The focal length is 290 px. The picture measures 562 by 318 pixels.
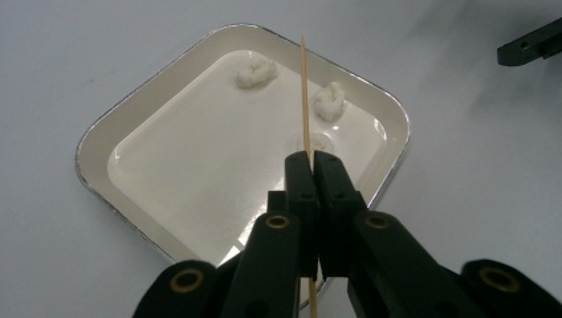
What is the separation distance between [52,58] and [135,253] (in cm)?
16.5

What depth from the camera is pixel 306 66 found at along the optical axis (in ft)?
0.655

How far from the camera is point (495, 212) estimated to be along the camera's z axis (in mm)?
165

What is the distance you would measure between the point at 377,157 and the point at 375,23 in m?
0.131

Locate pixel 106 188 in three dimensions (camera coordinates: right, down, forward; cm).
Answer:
(-9.4, 1.6, 15.3)

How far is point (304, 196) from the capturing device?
81 millimetres

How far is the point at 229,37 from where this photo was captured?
208mm

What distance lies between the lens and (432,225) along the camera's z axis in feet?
0.526

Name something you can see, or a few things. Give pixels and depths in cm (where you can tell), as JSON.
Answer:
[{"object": "thin wooden skewer", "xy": [305, 93]}, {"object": "shallow metal tray", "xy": [100, 131], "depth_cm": 16.3}]

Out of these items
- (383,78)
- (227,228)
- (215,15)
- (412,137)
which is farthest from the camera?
(215,15)

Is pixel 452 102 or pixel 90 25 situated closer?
pixel 452 102

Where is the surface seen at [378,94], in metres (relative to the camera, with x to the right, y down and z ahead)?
(0.061, -0.041, 0.182)

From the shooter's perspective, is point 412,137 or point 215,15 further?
point 215,15

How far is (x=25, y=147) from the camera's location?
174 mm

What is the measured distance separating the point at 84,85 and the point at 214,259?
154 mm

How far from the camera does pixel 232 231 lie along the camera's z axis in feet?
0.505

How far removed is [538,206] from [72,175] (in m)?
0.274

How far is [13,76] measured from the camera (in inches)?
7.87
